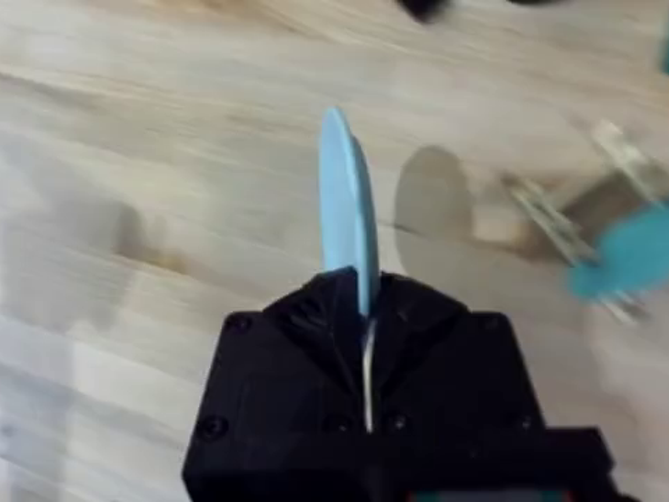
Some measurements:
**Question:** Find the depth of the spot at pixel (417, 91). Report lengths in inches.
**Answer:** 16.0 inches.

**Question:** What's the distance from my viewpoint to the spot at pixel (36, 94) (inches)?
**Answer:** 19.9 inches.

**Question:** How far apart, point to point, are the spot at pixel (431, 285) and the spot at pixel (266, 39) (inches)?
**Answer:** 9.9 inches.

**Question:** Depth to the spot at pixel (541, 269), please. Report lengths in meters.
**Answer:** 0.384 meters.

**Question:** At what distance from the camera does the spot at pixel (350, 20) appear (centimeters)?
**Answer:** 41.9 centimeters.

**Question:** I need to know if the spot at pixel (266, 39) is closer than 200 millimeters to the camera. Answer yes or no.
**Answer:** No.

